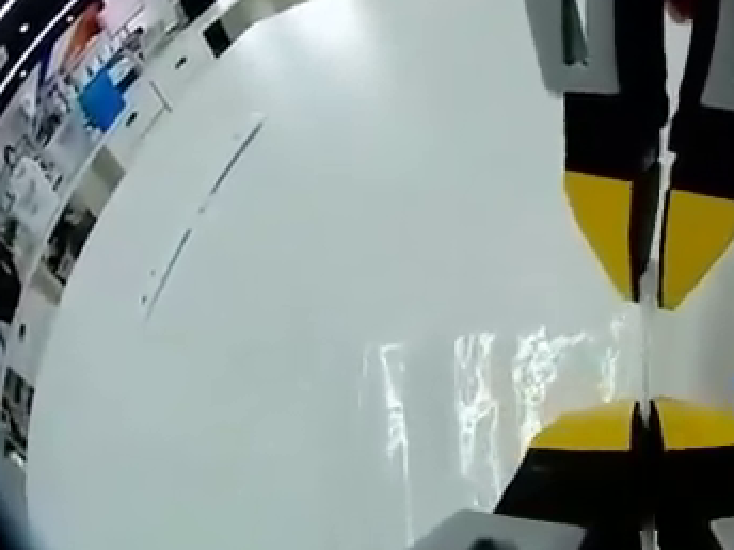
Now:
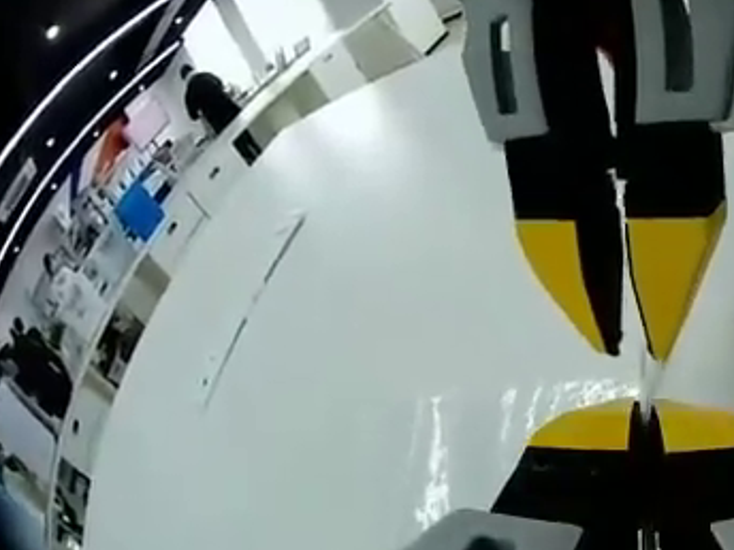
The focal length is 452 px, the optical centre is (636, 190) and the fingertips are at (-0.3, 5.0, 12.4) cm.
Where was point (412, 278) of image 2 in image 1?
[375, 203]
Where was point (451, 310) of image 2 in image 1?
[416, 243]
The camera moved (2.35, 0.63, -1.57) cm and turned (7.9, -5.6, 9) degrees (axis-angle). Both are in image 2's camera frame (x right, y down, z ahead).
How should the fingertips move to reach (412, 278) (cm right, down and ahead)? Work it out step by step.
Same point in image 1: (375, 203)
Lens distortion: too large to triangulate
Depth ≈ 31.6 cm
Right of the camera ≈ -17.4 cm
Down from the camera ≈ 6.8 cm
From the fingertips = (right, down, depth) − fingertips = (-17.4, 6.8, 31.6) − (-0.3, 5.0, 12.4) = (-17.1, 1.8, 19.2) cm
Between the fingers? no
